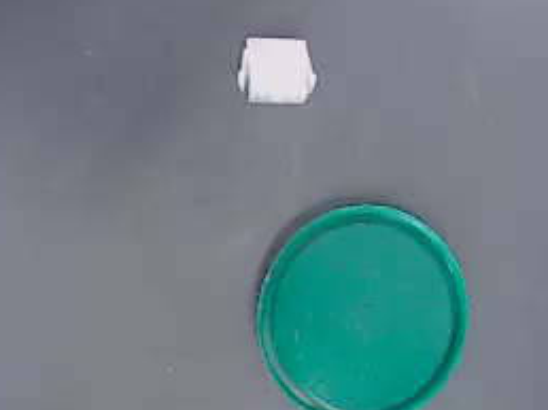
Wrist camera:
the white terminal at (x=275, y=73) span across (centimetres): 3.1
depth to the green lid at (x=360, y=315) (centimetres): 21.7
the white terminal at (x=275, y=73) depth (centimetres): 23.8
